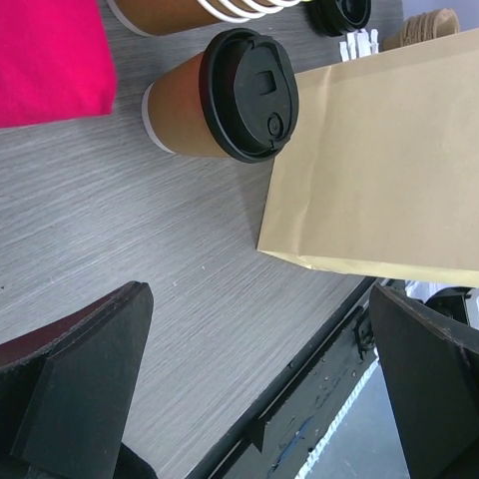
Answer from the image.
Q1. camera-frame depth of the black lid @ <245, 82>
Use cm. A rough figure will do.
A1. 24 cm

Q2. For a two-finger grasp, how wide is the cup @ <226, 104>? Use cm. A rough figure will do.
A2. 8 cm

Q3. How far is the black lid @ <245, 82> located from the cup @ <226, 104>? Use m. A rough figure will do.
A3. 0.02 m

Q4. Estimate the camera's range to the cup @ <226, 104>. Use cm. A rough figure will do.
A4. 24 cm

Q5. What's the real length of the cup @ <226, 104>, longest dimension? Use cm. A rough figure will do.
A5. 11 cm

